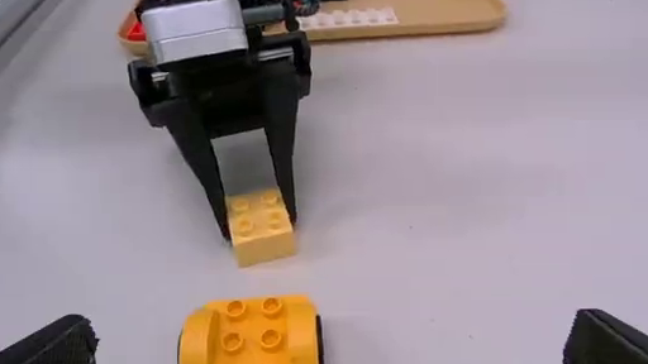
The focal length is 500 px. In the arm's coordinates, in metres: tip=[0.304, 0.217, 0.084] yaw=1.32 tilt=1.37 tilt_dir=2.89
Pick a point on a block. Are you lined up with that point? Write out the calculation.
Block: at (260, 225)
Where the gripper would land, going straight down: below the image
Offset right in the image ≈ -0.041 m
Offset up in the image ≈ 0.133 m
Image right, in the arm's axes = (cos(yaw), sin(yaw)) = (cos(1.32), sin(1.32)) = (0.248, 0.969)
Image up, in the arm's axes = (-sin(yaw), cos(yaw)) = (-0.969, 0.248)
Move = offset right · image right + offset up · image up = -0.041 · (0.248, 0.969) + 0.133 · (-0.969, 0.248) = (-0.139, -0.007) m
Target = tip + move = (0.304, 0.217) + (-0.139, -0.007) = (0.165, 0.210) m
Distance to move = √((-0.139)² + (-0.007)²) = 0.139 m
Lined up (within 0.02 m)? 0.139 ≥ 0.02, so no
